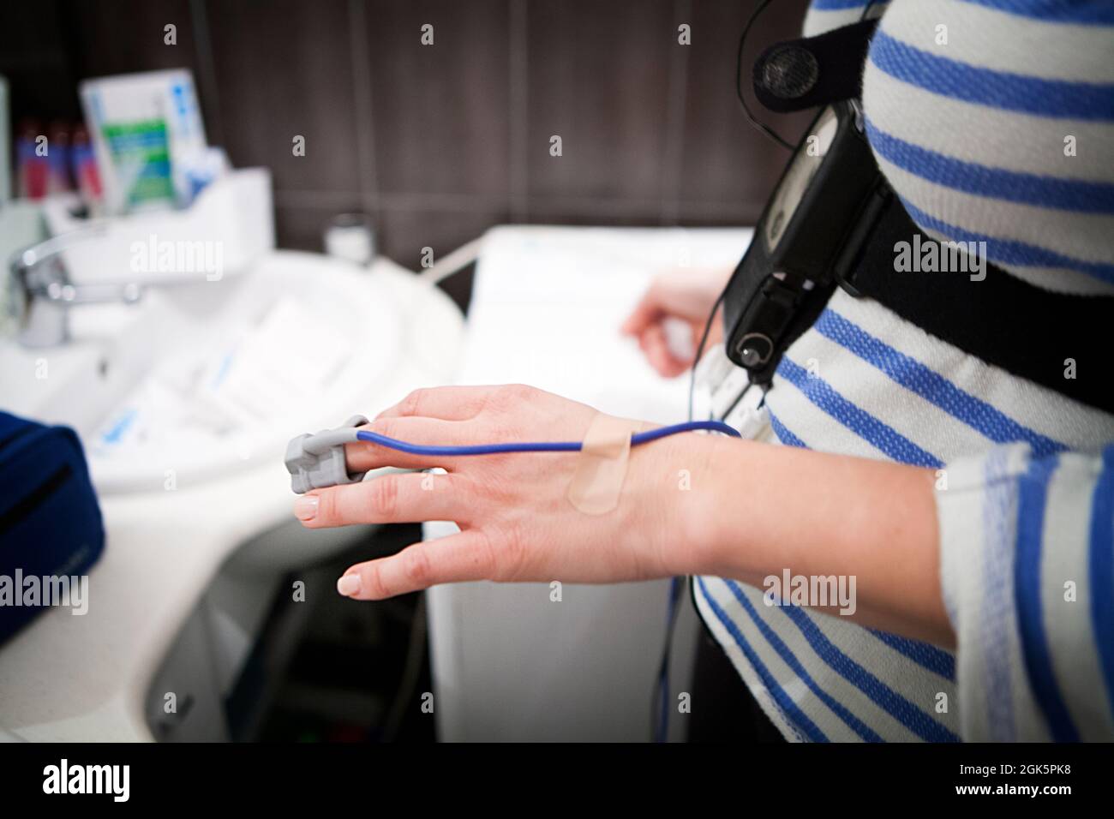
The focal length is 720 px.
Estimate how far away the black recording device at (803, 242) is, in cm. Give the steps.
Endpoints: (861, 114), (726, 357)
True size ≈ 17.0 cm
Apparent size = √((861 − 726)² + (357 − 114)²) = 278 px
Depth = focal length × true size / apparent size = 720 × 17.0 / 278 = 44.0 cm
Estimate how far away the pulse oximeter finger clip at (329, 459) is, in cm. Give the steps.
Endpoints: (291, 479), (723, 421)
True size ≈ 22.7 cm
Apparent size = √((723 − 291)² + (479 − 421)²) = 436 px
Depth = focal length × true size / apparent size = 720 × 22.7 / 436 = 37.5 cm
